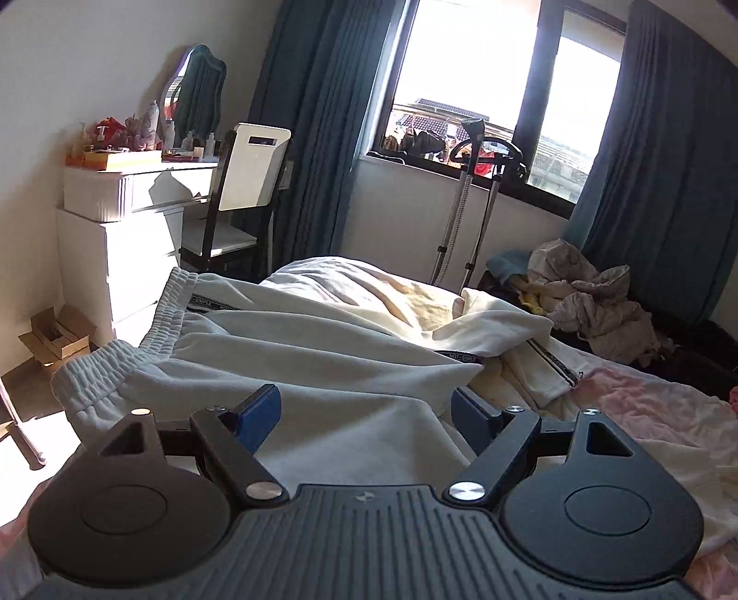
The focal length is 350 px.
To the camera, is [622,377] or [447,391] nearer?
[447,391]

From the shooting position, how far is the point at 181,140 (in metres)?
1.271

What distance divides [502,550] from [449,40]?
7.179 feet

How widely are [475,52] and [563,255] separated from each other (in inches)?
48.94

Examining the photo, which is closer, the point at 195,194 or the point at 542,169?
the point at 195,194

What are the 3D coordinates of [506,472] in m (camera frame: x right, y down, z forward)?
(0.031, 0.037, 0.066)

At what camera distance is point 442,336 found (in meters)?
0.529

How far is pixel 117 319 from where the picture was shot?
897 millimetres

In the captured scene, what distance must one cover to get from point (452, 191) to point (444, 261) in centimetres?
36.9

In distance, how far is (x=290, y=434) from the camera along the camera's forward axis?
26.2cm

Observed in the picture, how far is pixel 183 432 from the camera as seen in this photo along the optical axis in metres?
0.086

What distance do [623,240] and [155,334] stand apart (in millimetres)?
1938

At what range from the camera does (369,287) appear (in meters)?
0.610

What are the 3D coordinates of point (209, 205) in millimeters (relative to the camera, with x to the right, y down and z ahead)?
(-563, -372, 1128)

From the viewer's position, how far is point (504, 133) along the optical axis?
1.637 m

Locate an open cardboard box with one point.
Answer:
(55, 339)

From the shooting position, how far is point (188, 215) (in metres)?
1.206

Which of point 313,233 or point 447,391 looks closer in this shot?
point 447,391
